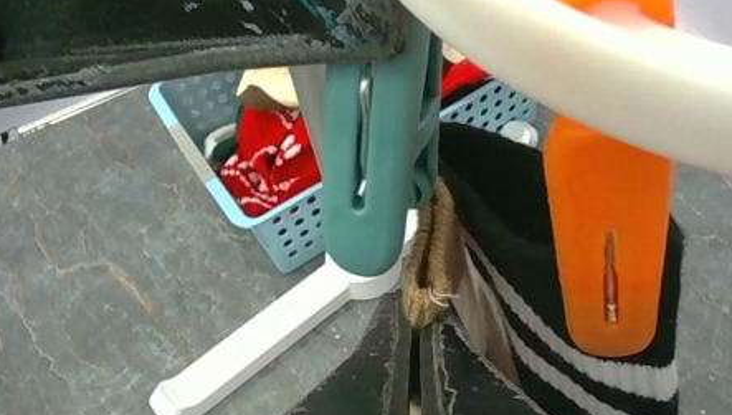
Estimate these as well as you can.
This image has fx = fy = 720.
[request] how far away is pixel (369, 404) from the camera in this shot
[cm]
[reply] Around 8.7 cm.
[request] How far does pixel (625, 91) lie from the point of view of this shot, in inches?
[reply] Roughly 2.5 in from the viewpoint.
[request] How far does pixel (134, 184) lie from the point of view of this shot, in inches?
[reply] 27.5 in or so.
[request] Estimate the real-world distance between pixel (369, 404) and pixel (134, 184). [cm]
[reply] About 65.1 cm, straight-line.
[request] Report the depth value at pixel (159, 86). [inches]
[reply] Approximately 25.5 in.
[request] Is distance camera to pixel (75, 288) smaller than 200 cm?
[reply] yep
